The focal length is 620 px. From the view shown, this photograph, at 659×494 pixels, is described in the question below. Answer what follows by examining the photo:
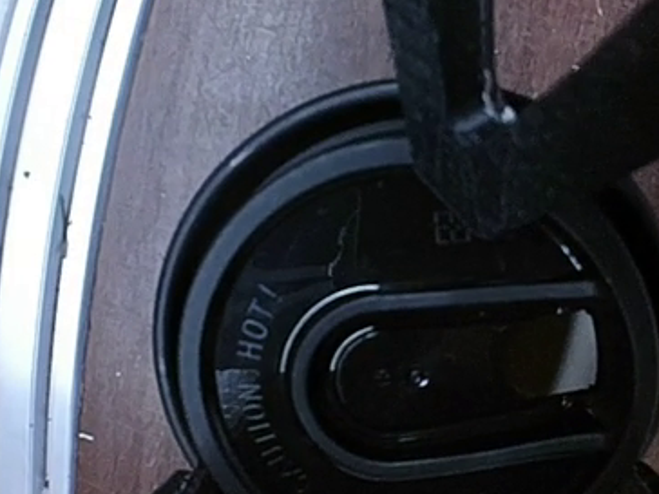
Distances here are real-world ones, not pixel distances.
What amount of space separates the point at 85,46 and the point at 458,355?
0.186m

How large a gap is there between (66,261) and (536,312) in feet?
0.604

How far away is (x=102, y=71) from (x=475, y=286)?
0.175 meters

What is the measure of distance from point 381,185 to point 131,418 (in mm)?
174

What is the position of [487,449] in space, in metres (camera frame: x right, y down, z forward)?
(0.023, 0.032, 0.089)

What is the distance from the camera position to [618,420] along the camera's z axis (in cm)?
8.9

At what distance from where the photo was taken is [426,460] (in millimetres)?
90

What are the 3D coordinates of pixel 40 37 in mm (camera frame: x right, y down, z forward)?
(-114, -77, 211)

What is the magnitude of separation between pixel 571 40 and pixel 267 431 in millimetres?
166

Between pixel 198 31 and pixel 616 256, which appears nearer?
pixel 616 256

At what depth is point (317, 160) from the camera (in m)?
0.088

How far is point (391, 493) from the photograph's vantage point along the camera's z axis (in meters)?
0.094

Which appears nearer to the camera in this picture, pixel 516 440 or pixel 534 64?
pixel 516 440

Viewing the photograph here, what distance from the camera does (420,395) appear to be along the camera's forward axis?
9.2 cm

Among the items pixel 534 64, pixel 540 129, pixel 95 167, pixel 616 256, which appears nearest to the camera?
pixel 540 129

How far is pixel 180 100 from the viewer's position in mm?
208

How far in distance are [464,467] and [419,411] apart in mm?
11

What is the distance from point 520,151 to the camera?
58 mm

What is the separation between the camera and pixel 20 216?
0.717ft

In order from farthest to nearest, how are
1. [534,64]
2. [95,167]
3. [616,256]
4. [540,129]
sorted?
1. [95,167]
2. [534,64]
3. [616,256]
4. [540,129]

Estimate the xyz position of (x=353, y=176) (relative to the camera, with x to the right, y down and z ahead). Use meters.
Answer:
(0.003, -0.010, 0.087)

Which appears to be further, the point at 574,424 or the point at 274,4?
the point at 274,4

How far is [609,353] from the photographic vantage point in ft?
0.290
